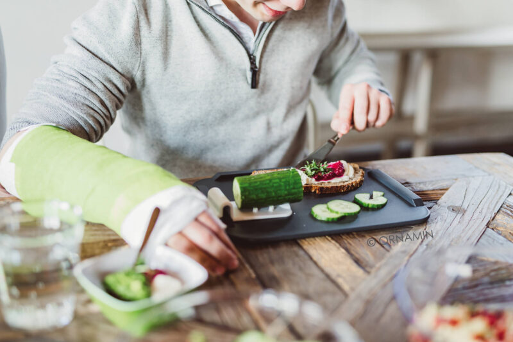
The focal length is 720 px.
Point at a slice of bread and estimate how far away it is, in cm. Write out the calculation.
Location: (331, 185)
Edge pixels: (251, 173), (363, 182)
Span in pixels = √((363 - 251)² + (182 - 173)²) = 112 px
Actual span ≈ 16.1 cm
Depth = focal length · actual span / span in pixels = 720 · 16.1 / 112 = 103.5 cm
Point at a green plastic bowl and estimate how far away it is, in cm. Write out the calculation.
Location: (138, 307)
Edge pixels: (86, 290), (208, 276)
Span in pixels = √((208 - 86)² + (290 - 276)²) = 123 px
Actual span ≈ 12.7 cm
Depth = focal length · actual span / span in pixels = 720 · 12.7 / 123 = 74.3 cm
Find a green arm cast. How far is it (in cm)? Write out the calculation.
Location: (84, 176)
Edge pixels: (12, 156), (184, 183)
Span in pixels = √((184 - 12)² + (183 - 156)²) = 174 px
Actual span ≈ 21.1 cm
Depth = focal length · actual span / span in pixels = 720 · 21.1 / 174 = 87.3 cm
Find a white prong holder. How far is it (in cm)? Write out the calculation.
Location: (244, 213)
Edge pixels: (208, 202), (291, 214)
Span in pixels = √((291 - 208)² + (214 - 202)²) = 84 px
Actual span ≈ 10.9 cm
Depth = focal length · actual span / span in pixels = 720 · 10.9 / 84 = 93.4 cm
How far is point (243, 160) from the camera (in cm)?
130.3
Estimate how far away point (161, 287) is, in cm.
75.0
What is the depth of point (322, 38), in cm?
132.7
